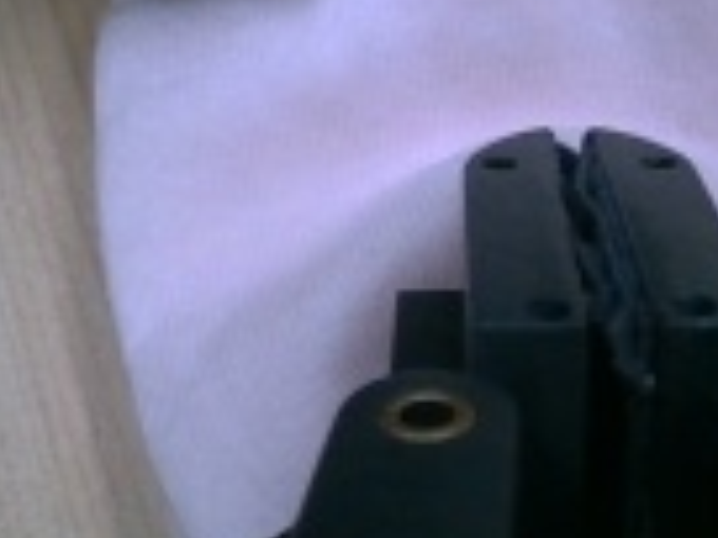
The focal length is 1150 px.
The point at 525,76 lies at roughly four inches from the camera.
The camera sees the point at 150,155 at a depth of four inches.
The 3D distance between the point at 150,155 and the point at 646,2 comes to two inches.
